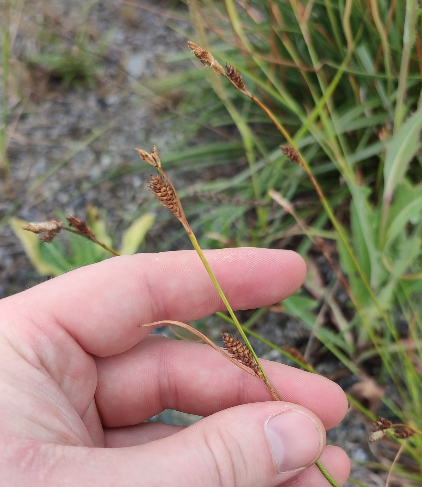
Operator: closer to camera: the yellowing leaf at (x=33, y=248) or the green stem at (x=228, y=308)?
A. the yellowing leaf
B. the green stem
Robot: B. the green stem
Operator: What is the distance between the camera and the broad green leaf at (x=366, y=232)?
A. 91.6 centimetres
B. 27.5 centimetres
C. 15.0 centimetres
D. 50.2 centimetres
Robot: B. 27.5 centimetres
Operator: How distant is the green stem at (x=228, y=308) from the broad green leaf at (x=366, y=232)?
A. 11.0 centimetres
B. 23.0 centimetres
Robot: A. 11.0 centimetres
